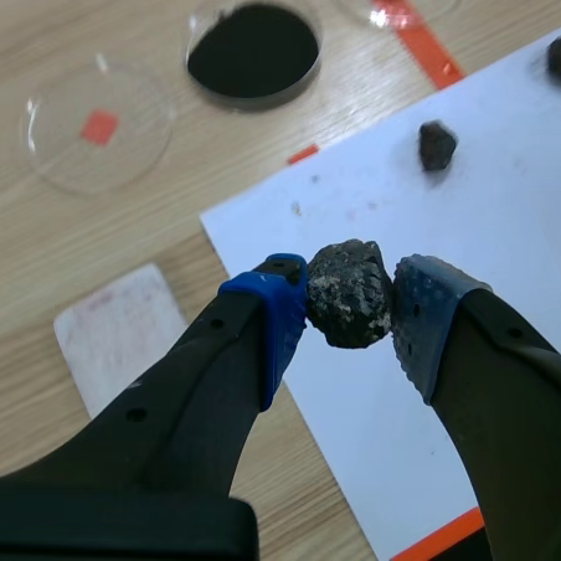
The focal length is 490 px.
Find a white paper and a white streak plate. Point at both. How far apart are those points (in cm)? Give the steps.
White paper: pixel (540, 227), depth ≈ 26.4 cm
White streak plate: pixel (125, 330), depth ≈ 24.6 cm
Gap in the image plane ≈ 22.5 cm
Depth gap = 26.4 - 24.6 = 1.8 cm
Total distance = √(gap in the image plane² + depth gap²) = √(22.5² + 1.8²) = 22.6 cm
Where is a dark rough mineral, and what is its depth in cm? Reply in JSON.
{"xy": [349, 291], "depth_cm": 12.8}
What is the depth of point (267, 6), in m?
0.309
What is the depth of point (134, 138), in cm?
29.1
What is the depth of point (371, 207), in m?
0.272
